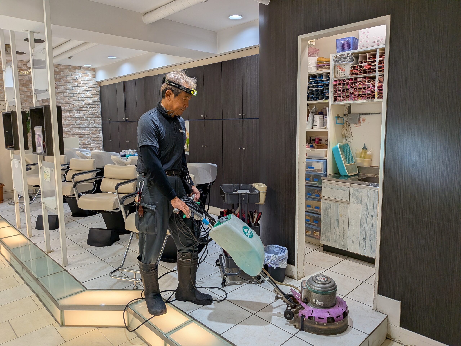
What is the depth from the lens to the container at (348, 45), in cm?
324.6
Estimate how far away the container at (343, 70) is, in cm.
320.2
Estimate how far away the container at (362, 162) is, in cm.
346.4
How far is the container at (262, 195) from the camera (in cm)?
278.5
